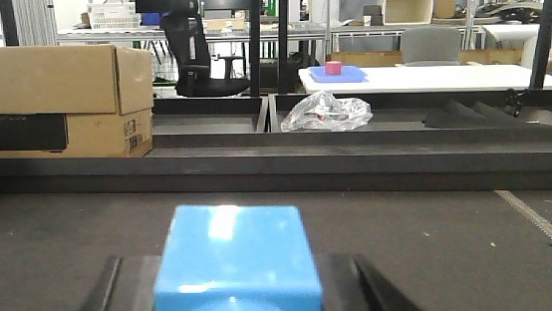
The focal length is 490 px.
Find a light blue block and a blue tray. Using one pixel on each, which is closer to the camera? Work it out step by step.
Light blue block: pixel (238, 303), depth ≈ 8.2 cm
Blue tray: pixel (351, 73), depth ≈ 209.9 cm
Comparison: 8.2 < 209.9
Answer: light blue block
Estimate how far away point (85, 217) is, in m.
0.875
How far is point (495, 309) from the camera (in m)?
0.600
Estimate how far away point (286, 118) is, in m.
1.607
